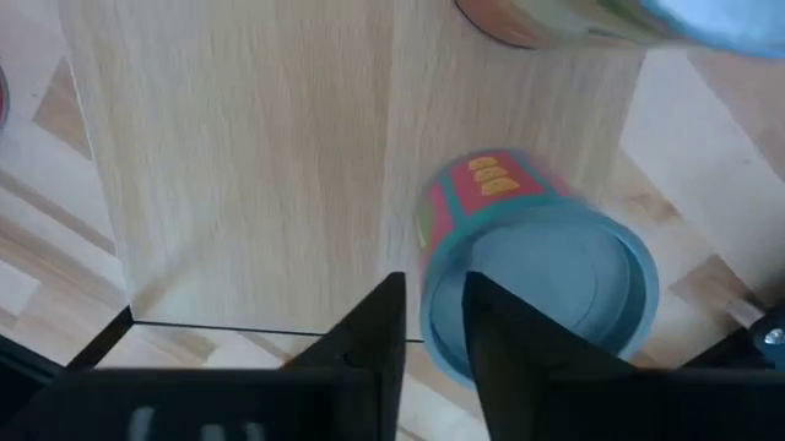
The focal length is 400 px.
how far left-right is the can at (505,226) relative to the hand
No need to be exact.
right: 2 cm

